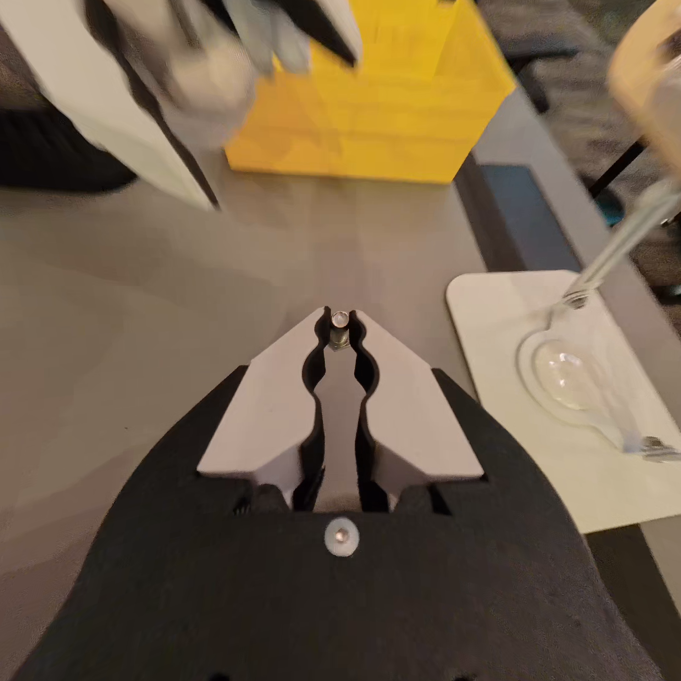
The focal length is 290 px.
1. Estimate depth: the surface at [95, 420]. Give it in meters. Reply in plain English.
The distance between the lens and the surface at [95, 420] is 0.206 m.
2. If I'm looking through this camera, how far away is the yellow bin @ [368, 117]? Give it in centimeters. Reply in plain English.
The range from the camera to the yellow bin @ [368, 117] is 27.8 cm.
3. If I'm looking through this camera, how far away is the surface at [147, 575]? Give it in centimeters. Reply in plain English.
The surface at [147, 575] is at a depth of 4.5 cm.
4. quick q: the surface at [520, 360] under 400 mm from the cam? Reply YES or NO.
YES
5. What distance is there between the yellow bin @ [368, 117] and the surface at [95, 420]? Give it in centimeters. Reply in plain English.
The yellow bin @ [368, 117] and the surface at [95, 420] sit about 34.9 cm from each other.
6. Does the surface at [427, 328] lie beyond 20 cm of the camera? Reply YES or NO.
YES
